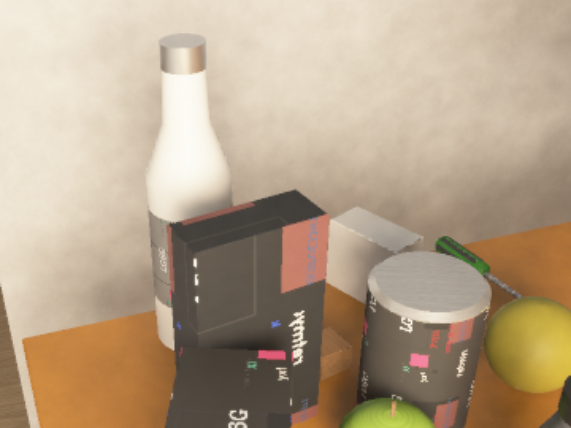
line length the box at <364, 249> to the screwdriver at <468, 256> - 11.2 centimetres.
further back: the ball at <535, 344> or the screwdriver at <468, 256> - The screwdriver.
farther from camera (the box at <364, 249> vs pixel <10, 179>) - Pixel <10, 179>.
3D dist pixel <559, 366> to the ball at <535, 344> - 2.1 centimetres.
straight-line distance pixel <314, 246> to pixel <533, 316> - 17.2 centimetres.
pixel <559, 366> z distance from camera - 54.0 centimetres.
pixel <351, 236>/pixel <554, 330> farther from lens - Pixel <351, 236>.
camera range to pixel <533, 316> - 54.8 centimetres.
